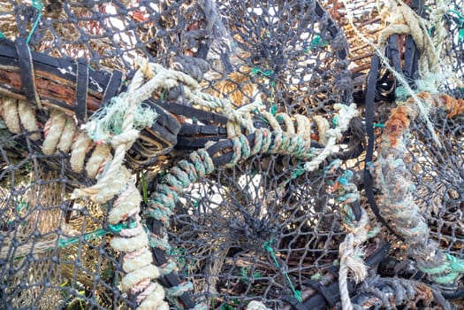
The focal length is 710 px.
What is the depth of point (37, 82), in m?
0.886
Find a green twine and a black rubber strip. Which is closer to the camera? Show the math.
Green twine: pixel (285, 273), depth: about 116.0 cm
Black rubber strip: pixel (371, 142), depth: about 128.2 cm
Depths: 116.0 < 128.2
Answer: green twine
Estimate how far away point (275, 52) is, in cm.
129.6
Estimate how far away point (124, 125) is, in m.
0.902
